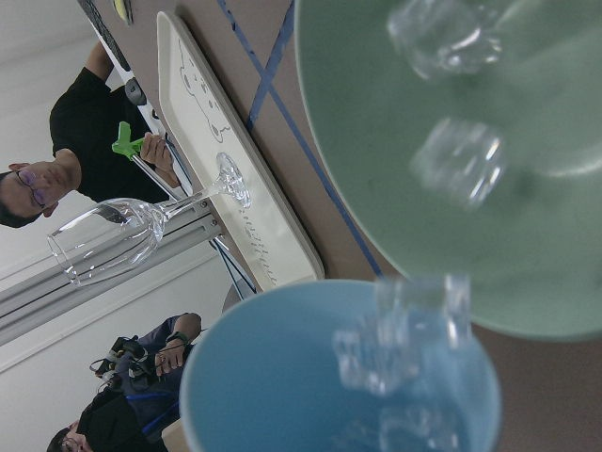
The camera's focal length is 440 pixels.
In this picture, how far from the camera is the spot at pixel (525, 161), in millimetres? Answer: approximately 163 millimetres
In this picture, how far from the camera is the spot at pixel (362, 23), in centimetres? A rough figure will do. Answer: approximately 16 centimetres
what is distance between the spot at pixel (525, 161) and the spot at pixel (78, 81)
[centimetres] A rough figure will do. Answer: approximately 177 centimetres
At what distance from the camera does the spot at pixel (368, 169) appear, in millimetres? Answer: approximately 186 millimetres
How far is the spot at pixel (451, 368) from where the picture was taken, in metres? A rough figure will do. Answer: approximately 0.17 metres
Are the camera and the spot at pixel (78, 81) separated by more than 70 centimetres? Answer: yep
